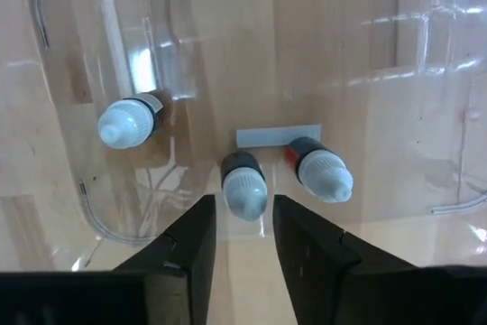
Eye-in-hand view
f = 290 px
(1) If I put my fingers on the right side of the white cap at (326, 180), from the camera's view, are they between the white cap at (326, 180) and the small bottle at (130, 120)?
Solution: no
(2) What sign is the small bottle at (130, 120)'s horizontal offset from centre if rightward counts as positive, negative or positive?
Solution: negative
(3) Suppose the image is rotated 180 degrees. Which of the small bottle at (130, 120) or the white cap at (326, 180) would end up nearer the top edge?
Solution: the white cap
